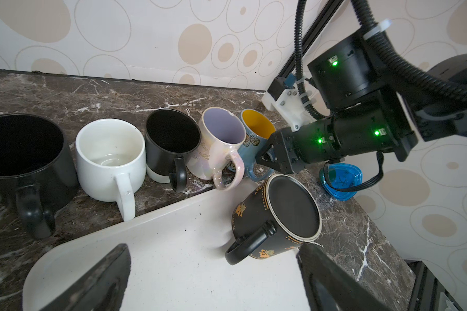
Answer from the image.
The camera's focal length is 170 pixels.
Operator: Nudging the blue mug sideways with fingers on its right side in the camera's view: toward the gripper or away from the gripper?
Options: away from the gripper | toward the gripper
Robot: toward the gripper
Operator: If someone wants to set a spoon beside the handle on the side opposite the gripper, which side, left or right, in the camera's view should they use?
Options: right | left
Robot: right
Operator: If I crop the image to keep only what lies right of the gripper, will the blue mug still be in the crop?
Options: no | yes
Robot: yes
